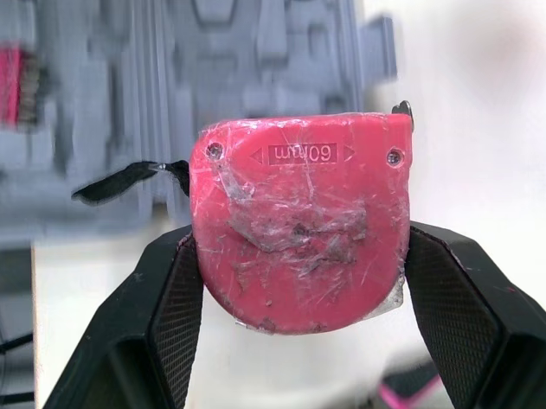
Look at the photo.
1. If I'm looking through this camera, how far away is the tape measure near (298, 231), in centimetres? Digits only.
8.6
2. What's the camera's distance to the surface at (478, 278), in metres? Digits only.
0.065
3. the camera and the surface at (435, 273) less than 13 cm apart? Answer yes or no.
Yes.
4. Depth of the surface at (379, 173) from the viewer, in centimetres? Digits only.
8.5
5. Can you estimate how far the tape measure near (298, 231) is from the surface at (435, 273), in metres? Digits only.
0.034
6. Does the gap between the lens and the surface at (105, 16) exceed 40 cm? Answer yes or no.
No.
